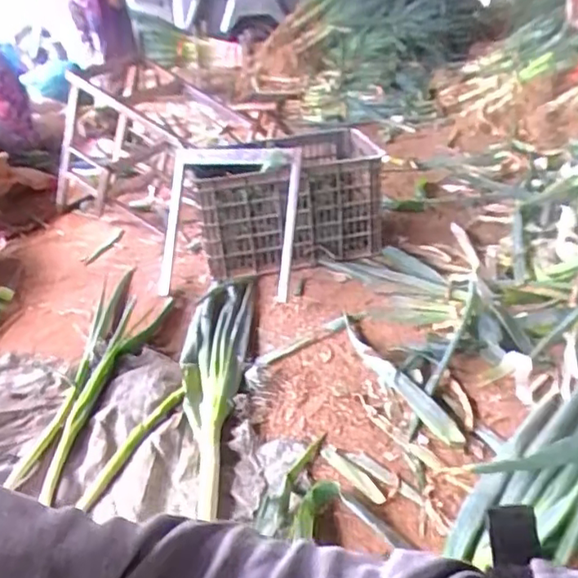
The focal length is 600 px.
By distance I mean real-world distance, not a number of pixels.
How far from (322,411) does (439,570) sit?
3.084 ft

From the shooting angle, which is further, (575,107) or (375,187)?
(575,107)

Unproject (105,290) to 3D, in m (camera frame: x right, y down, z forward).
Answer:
(-0.484, 0.003, 1.582)

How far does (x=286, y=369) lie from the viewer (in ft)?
4.27

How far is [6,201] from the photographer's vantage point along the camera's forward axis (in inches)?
92.70

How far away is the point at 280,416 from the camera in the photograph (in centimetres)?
117.4

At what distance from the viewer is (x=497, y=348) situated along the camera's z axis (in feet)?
4.17

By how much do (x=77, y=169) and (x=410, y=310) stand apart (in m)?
1.24

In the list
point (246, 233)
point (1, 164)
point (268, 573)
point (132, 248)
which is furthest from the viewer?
point (1, 164)

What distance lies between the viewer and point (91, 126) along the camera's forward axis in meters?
2.74

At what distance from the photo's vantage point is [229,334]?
1.43 metres

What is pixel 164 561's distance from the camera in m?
0.26

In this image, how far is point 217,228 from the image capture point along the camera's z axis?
1596mm

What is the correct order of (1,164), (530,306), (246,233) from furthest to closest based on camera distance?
1. (1,164)
2. (246,233)
3. (530,306)

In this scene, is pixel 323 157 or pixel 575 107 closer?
pixel 323 157

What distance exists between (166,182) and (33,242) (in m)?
0.53

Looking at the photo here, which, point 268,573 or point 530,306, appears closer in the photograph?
point 268,573

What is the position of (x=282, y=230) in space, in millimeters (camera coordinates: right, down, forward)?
(-17, -160, 1637)

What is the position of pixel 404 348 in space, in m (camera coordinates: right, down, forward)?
(0.256, 0.131, 1.329)

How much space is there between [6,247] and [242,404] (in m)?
1.19

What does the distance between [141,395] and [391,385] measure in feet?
1.66

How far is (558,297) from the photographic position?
4.660ft

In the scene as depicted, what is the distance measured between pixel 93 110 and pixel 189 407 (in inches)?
77.90
